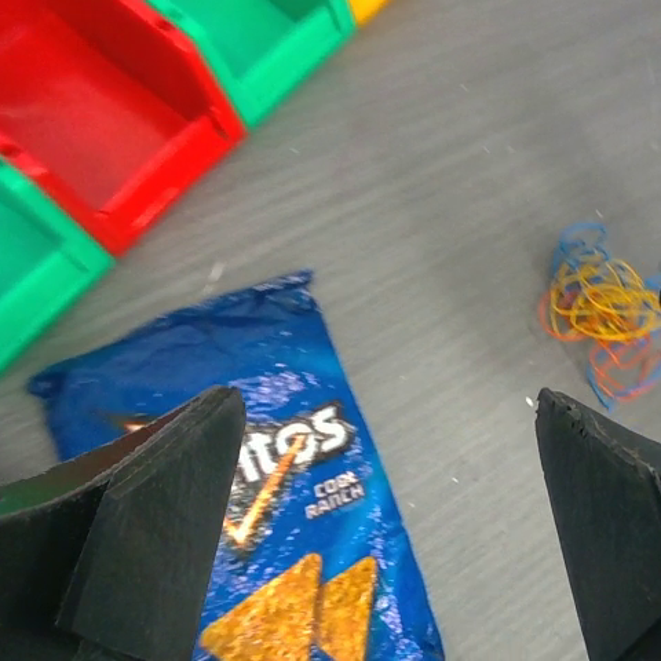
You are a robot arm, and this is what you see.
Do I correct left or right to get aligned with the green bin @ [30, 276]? left
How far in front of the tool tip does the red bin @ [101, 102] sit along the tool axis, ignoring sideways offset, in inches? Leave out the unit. 10.9
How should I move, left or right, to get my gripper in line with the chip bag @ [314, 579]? left
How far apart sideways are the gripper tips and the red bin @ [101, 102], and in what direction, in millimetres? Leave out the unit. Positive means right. -201
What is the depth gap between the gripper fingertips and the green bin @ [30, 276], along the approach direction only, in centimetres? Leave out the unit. 13.3
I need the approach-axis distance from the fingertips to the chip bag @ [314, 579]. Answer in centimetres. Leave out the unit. 0.8
